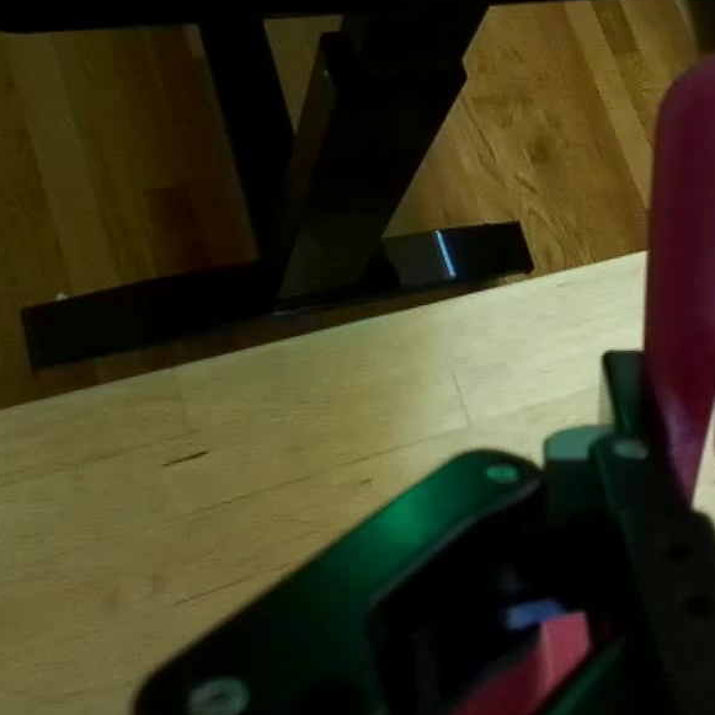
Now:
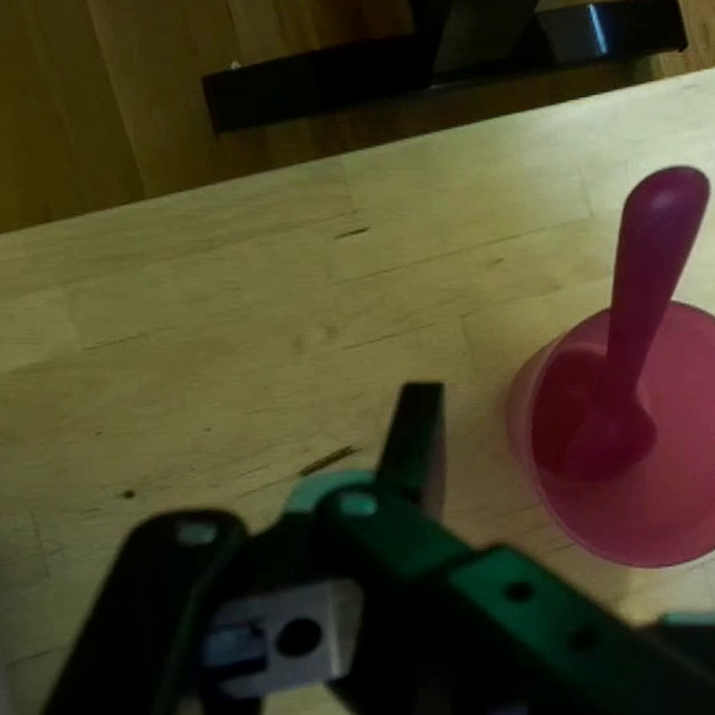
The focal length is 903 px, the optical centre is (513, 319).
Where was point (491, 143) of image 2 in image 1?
[352, 349]
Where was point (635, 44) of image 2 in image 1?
[482, 268]
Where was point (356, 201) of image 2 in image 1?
[193, 420]
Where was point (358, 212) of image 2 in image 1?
[195, 433]
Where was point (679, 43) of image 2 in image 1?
[525, 266]
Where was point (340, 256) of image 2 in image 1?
[171, 487]
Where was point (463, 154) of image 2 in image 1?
[321, 361]
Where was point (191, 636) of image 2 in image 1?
on the gripper
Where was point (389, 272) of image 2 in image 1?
[233, 503]
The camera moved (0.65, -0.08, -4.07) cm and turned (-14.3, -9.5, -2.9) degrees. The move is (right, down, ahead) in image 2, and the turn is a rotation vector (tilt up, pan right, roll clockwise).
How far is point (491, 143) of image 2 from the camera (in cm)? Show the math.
Same point in image 1: (352, 349)
Lens distortion: small
Corrected for the turn = (352, 349) rotated by (14.3, 9.5, 2.9) degrees = (507, 117)
Disparity in y = 117 − 143 = -26 px
Pixels from centre = 117 − 319 = -202 px
Depth = (focal length × move down − pixels from centre × move ahead) ÷ disparity = (903 × (-0.08) − (-202) × (-4.07)) ÷ (-26) = (-72.24 − 822.14) ÷ (-26) = -894.38 ÷ (-26) = 34.4 cm
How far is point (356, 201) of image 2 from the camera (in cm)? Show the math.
Same point in image 1: (193, 420)
Lens distortion: small
Corrected for the turn = (193, 420) rotated by (14.3, 9.5, 2.9) degrees = (354, 181)
Disparity in y = 181 − 201 = -20 px
Pixels from centre = 181 − 319 = -138 px
Depth = (focal length × move down − pixels from centre × move ahead) ÷ disparity = (903 × (-0.08) − (-138) × (-4.07)) ÷ (-20) = (-72.24 − 561.66) ÷ (-20) = -633.9 ÷ (-20) = 31.7 cm
